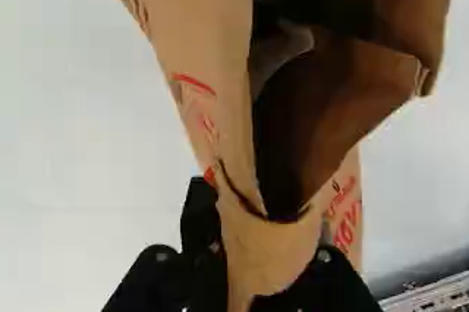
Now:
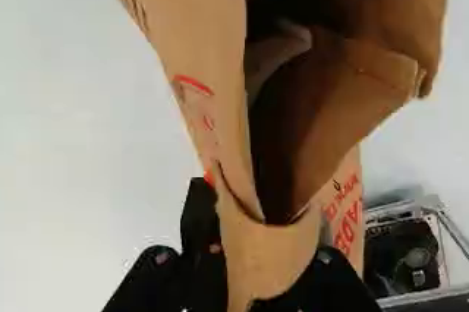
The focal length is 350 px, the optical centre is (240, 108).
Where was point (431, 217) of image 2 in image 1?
out of view
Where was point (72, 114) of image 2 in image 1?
[41, 204]
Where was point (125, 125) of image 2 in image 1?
[107, 207]
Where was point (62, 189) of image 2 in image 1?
[47, 294]
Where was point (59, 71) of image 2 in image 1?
[14, 153]
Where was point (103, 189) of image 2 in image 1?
[96, 289]
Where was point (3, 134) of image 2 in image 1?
out of view
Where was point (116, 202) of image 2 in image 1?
hidden
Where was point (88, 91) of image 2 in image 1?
[54, 172]
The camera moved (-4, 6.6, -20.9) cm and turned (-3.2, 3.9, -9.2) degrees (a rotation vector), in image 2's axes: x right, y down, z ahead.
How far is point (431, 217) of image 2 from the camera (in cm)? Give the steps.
Match in image 1: out of view, so can't triangulate
Depth ≈ 81.1 cm
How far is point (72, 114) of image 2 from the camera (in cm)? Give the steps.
Match in image 1: (41, 204)
Lens distortion: small
With the camera's turn undone = (41, 204) rotated by (3.2, -3.9, 9.2) degrees = (-1, 151)
Shift in x = -1 − 72 = -73 px
Pixels from centre = -1 − 240 = -241 px
Depth = (focal length × move right − pixels from centre × move ahead) ÷ shift = (350 × (-4) − (-241) × (-20.9)) ÷ (-73) = (-1400 − 5036.9) ÷ (-73) = -6436.9 ÷ (-73) = 88.2 cm
